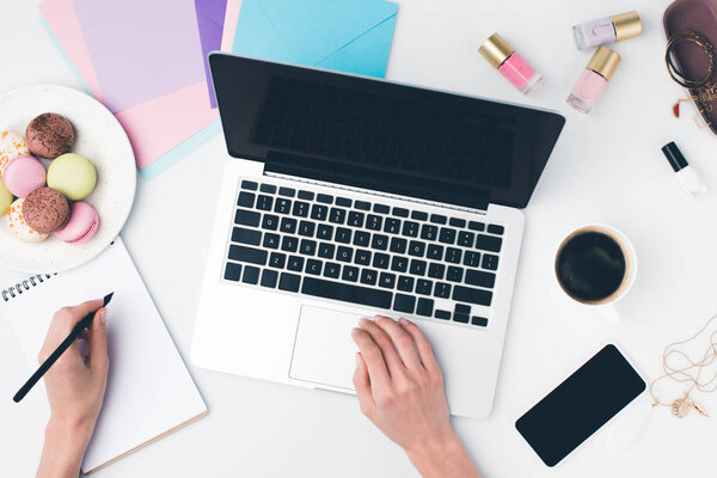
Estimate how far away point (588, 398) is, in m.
0.793
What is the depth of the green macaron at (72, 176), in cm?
77.4
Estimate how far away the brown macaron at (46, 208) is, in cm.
74.8
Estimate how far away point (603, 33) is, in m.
0.799
